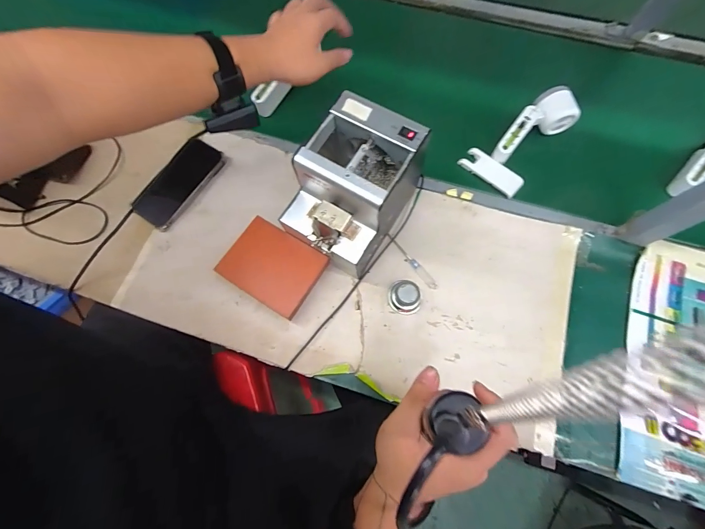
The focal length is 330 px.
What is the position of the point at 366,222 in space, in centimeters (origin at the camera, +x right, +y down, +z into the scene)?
(1.8, -5.4, 42.9)

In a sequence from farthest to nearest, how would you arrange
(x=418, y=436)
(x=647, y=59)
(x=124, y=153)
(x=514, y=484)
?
(x=514, y=484)
(x=647, y=59)
(x=124, y=153)
(x=418, y=436)

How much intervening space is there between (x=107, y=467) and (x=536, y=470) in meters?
1.29

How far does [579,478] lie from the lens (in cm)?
109.9

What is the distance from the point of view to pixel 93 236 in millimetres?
542

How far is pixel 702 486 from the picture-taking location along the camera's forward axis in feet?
1.32

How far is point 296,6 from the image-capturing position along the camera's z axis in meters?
0.46

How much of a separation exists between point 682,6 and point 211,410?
4.841 ft

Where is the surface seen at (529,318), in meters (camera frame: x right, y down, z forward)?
(0.253, 0.077, 0.470)

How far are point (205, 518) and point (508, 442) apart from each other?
1.298 feet

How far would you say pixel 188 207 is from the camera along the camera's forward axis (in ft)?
1.78

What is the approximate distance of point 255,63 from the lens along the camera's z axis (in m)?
0.40

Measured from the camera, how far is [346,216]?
410 millimetres

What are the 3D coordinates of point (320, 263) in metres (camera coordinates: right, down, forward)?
(-0.045, -0.002, 0.460)

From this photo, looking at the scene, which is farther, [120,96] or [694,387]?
[694,387]

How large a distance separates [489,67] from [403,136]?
34.6cm

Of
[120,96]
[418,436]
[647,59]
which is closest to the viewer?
[418,436]

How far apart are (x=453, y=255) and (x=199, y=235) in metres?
0.41

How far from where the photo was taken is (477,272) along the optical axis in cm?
49.5

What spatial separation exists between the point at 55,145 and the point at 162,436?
1.368ft

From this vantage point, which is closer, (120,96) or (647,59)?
(120,96)

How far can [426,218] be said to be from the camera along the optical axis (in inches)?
20.40

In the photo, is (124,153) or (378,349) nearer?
(378,349)
